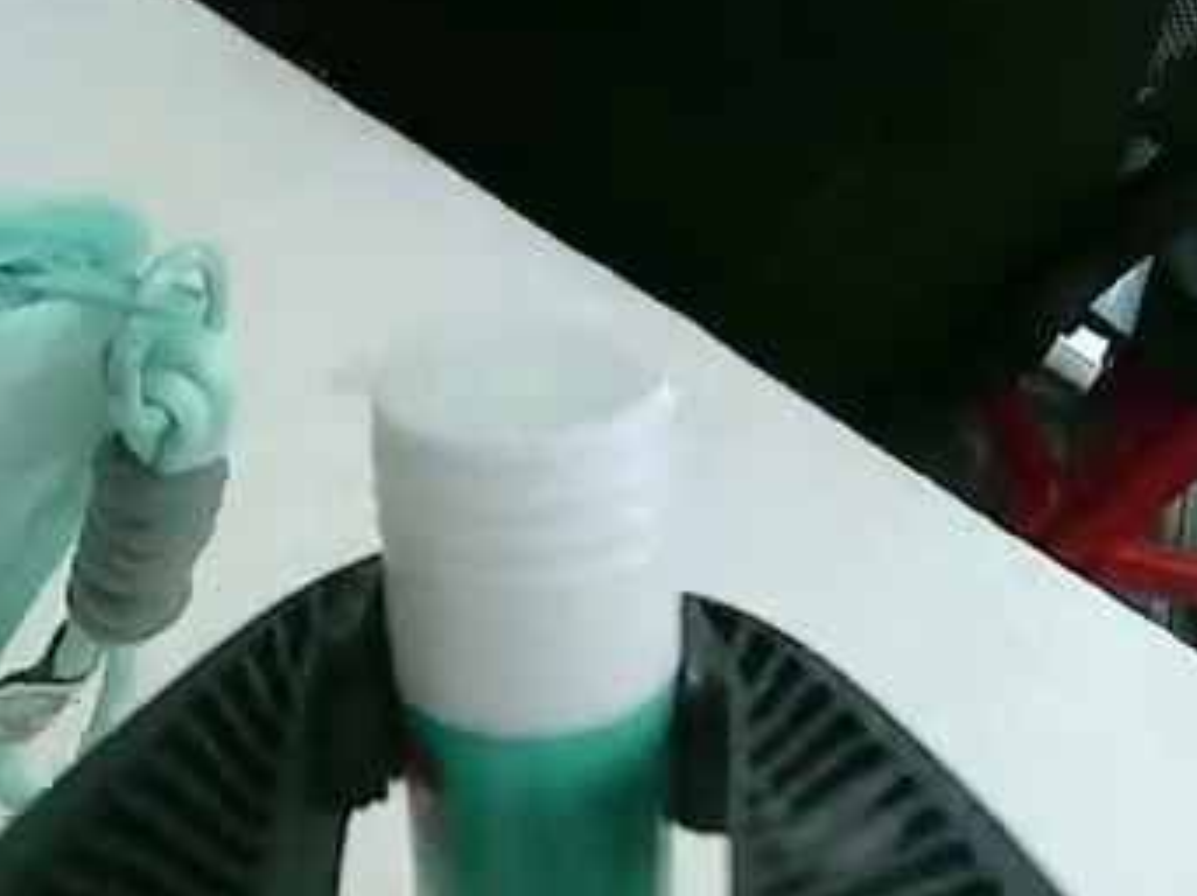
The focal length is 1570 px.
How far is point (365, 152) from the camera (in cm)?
54.8
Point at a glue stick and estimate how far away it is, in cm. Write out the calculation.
Position in the image: (523, 453)
Endpoints: (410, 771), (662, 762)
Span in pixels = √((662 − 410)² + (771 − 762)²) = 252 px
Real span ≈ 2.0 cm
Distance from the camera = focal length × real span ÷ span in pixels = 1570 × 2.0 ÷ 252 = 12.5 cm
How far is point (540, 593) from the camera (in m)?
0.119
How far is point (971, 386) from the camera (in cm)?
85.9
